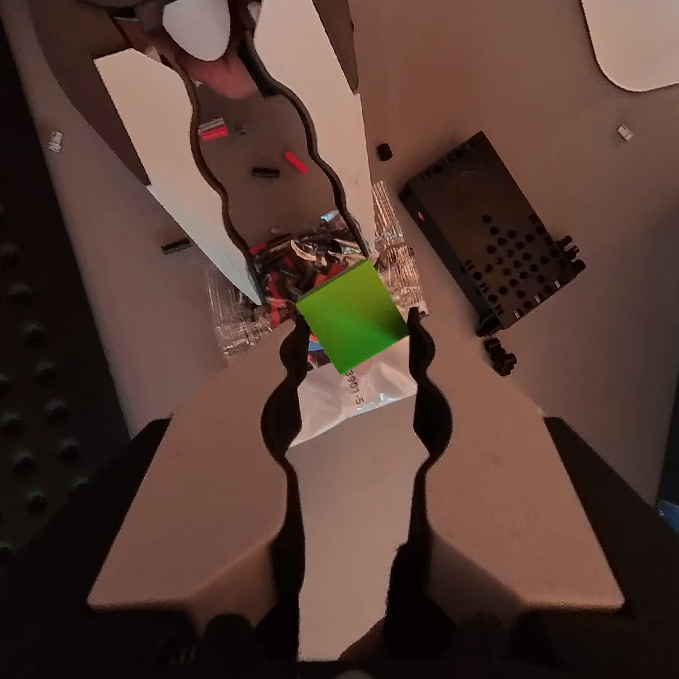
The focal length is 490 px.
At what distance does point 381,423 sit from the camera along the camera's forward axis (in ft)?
0.99

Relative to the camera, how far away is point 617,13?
1.067 ft

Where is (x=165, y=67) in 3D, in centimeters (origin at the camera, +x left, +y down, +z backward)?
(5.8, -9.0, -17.2)

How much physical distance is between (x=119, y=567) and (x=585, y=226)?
1.102 ft

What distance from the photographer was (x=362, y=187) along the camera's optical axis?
0.662 feet

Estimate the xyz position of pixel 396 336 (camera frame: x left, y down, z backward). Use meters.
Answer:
(-0.017, 0.000, -0.143)

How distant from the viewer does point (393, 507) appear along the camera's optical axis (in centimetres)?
29.9

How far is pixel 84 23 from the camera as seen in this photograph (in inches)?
6.48

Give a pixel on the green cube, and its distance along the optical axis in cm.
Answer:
(350,320), 14.1 cm

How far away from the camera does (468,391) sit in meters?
0.10

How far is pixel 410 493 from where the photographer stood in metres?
0.30

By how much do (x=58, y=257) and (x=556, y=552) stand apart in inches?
11.36

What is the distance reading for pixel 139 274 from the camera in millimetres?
292
